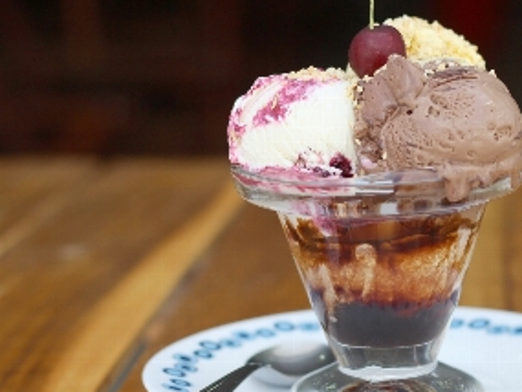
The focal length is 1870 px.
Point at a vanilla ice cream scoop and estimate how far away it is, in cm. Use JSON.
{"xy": [295, 123], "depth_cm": 66.7}
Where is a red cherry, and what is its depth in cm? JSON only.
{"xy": [374, 48], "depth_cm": 66.8}
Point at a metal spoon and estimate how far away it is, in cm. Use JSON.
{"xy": [222, 389], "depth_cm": 66.6}
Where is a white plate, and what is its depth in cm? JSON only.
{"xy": [471, 345], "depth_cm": 74.9}
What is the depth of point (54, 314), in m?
0.828
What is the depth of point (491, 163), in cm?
65.5
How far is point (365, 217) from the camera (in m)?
0.652
